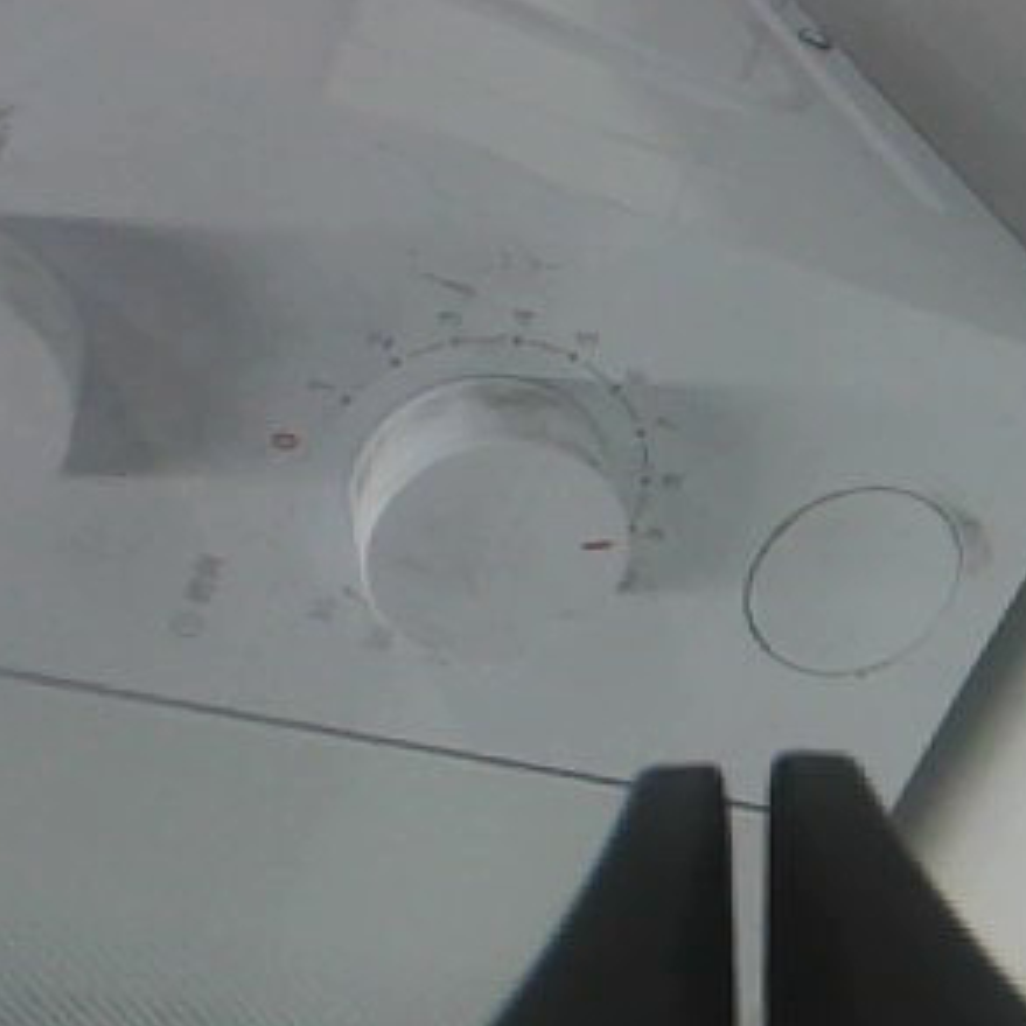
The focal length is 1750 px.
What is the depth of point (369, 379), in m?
0.24
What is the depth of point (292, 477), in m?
0.24
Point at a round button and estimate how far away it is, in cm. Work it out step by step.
Position in the image: (849, 586)
Opposite edges: (777, 658), (930, 504)
Span in pixels = √((930 − 777)² + (658 − 504)²) = 217 px
Actual span ≈ 3.5 cm
Depth = focal length × actual span ÷ span in pixels = 1750 × 3.5 ÷ 217 = 28.2 cm
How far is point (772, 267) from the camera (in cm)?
24.4
